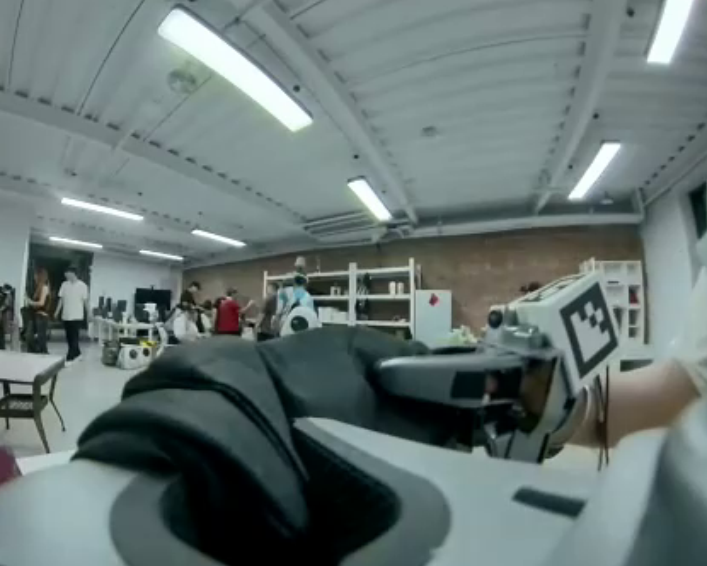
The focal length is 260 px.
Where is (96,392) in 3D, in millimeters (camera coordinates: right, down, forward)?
(-2905, 1328, 1866)

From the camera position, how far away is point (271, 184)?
10.930 feet

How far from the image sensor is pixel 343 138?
250.5cm

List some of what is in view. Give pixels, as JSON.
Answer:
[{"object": "folding table", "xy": [16, 367]}]

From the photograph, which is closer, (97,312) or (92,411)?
(92,411)

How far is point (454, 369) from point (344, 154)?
300.2 centimetres

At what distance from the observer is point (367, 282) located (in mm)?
4399

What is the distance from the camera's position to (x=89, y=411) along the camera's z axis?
1.469 metres

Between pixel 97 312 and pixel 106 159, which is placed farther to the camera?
pixel 97 312

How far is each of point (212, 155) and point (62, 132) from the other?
1.613 meters

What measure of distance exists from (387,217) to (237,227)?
9.245ft

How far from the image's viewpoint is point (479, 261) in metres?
4.187

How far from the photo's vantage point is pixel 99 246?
3.376 meters

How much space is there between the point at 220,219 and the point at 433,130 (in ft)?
12.430

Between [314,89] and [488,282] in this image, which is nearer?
[314,89]

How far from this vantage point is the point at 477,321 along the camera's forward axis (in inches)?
159.43

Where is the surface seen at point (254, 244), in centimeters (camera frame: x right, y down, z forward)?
(-193.5, -78.9, 482.7)

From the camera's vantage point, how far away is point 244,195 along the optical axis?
328.7 cm
